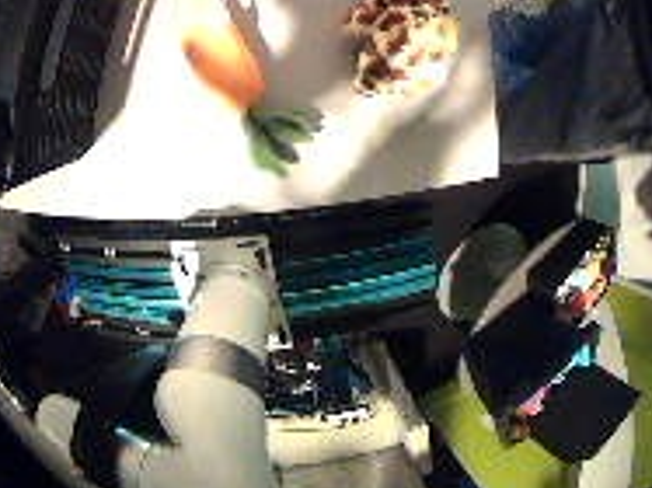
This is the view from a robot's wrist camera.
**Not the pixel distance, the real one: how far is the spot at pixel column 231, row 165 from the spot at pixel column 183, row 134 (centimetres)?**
roughly 6.3 cm

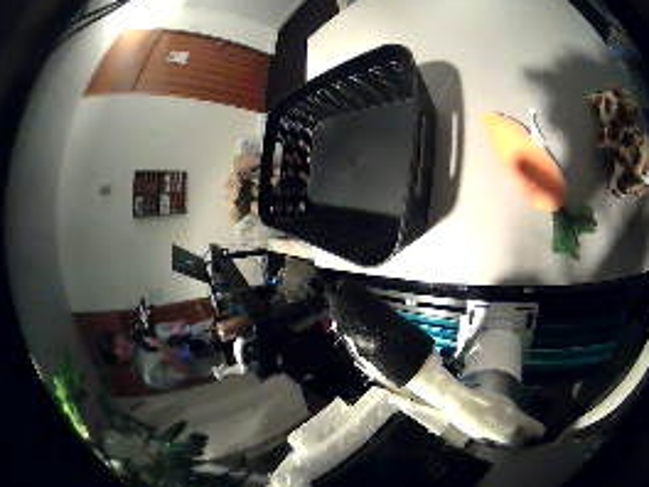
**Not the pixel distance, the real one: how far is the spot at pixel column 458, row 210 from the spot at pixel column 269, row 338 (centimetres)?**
roughly 88.5 cm

